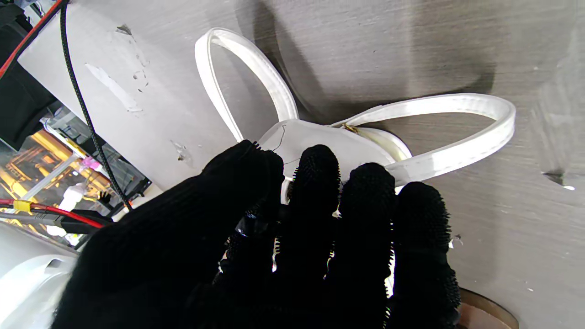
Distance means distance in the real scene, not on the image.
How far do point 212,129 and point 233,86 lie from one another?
113 millimetres

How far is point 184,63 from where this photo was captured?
10.05 inches

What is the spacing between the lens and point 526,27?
101mm

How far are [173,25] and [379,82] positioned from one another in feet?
0.615

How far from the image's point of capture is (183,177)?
0.654m

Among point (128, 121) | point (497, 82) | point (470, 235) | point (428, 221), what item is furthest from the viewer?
point (128, 121)

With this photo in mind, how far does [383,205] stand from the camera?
0.305ft

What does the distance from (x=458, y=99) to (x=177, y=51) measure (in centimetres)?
24.4

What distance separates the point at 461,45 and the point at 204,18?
177 mm

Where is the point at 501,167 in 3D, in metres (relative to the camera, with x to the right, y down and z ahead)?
(0.132, -0.004, 0.152)

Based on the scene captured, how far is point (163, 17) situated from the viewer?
22.1cm

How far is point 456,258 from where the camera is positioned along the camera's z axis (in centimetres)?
25.2

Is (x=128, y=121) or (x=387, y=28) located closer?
(x=387, y=28)

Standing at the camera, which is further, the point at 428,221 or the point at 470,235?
the point at 470,235

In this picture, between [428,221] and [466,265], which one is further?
[466,265]

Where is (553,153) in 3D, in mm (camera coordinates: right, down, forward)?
(142, -11, 130)

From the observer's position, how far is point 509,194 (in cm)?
16.4

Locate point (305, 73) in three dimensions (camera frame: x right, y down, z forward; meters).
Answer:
(0.014, -0.073, 0.182)

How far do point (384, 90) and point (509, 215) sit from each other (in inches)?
5.07

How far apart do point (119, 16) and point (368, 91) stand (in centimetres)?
26.8

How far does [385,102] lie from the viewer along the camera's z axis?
0.540 ft

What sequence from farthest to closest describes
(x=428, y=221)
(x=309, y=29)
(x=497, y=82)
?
(x=309, y=29)
(x=497, y=82)
(x=428, y=221)

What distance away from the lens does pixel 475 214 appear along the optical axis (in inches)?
7.65
